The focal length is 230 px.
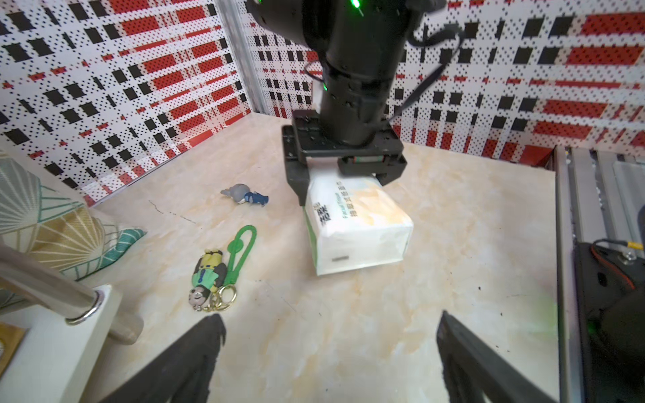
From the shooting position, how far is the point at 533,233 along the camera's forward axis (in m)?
0.277

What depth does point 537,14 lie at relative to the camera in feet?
1.024

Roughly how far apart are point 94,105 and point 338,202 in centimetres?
57.2

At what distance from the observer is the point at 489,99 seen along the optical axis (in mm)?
398

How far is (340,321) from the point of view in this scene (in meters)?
0.236

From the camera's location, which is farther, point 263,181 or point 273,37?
point 273,37

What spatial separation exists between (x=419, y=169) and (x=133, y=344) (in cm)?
44.2

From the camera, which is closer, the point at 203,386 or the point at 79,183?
the point at 203,386

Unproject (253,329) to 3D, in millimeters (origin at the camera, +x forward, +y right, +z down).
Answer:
(243, -78, 131)

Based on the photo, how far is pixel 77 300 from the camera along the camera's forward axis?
200mm

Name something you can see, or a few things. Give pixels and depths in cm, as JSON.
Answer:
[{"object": "bench", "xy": [349, 331], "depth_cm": 22.8}, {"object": "green-strap figure keychain", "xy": [217, 272], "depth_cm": 27.8}, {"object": "grey-and-blue figure keychain", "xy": [244, 197], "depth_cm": 37.6}]

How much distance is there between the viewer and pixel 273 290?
0.271 metres

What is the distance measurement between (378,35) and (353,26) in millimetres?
17

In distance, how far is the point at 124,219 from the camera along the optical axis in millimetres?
405

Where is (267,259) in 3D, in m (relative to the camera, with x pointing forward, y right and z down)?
(0.303, -0.078, 0.075)

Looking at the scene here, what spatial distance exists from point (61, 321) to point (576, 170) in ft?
2.123

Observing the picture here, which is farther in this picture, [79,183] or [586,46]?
[79,183]

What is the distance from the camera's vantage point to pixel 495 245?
272 millimetres
